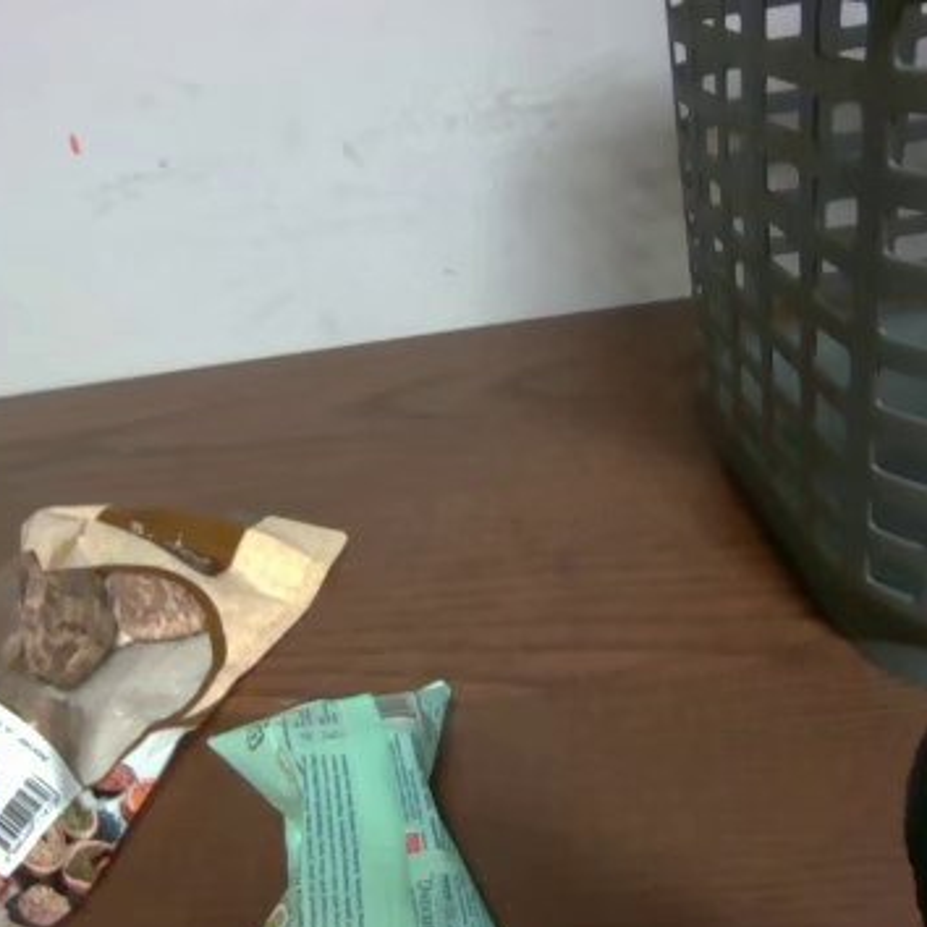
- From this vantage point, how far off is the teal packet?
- 9.8 inches
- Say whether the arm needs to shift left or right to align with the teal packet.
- left
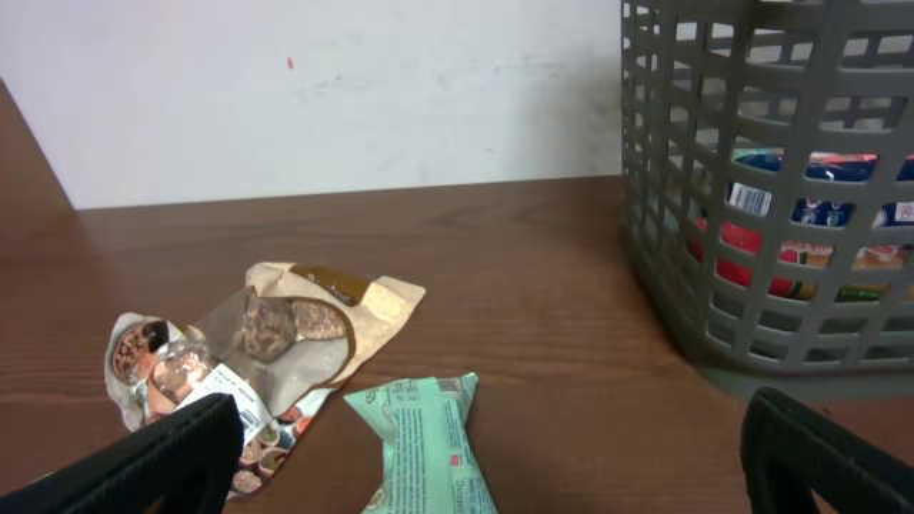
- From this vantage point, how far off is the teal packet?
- 9.8 inches
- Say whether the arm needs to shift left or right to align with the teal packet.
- left
